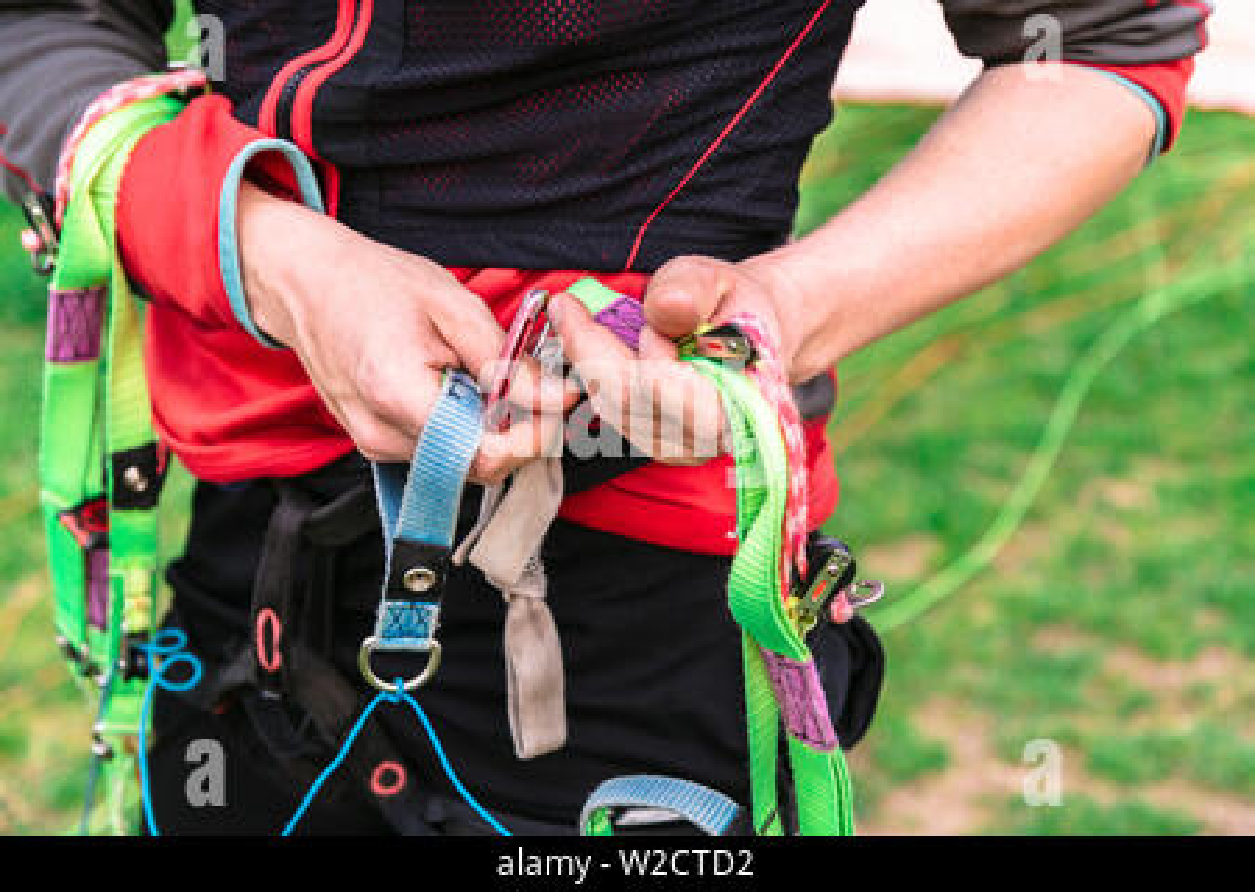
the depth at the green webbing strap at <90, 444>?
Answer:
1.30 m
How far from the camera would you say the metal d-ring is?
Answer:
1.14 m
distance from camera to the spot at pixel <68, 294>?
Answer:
1.23 m
